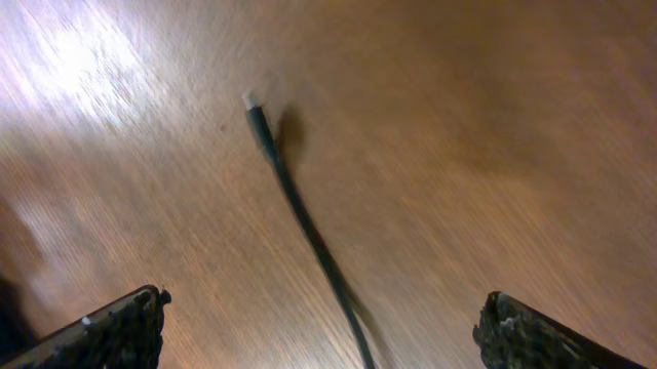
Query: What's the camera's distance to the spot at pixel (100, 182)? Give it in metres. Just the number.
Result: 0.178
Query: i need the depth for the spot at pixel (240, 19)
Give it in metres. Just the number.
Result: 0.163
Query: Estimate how far the spot at pixel (191, 116) lies from the spot at pixel (633, 21) in the physical scene. Give it in metres. Just the number.
Result: 0.197
Query: distance from camera to the spot at pixel (331, 31)? Give it in metres. Just the number.
Result: 0.155
Query: Does the gap between the lens and the spot at pixel (191, 116) exceed 0.068 m?
Result: Yep.
Query: Please report the distance between the lens and the spot at pixel (356, 216). Give it in metres. Just the number.
Result: 0.155
Query: i need the depth for the spot at pixel (324, 131)
Give it in metres. Just the number.
Result: 0.156
Query: How far is the spot at pixel (633, 21) from where the picture was taken? Give it in metres. Just the number.
Result: 0.134
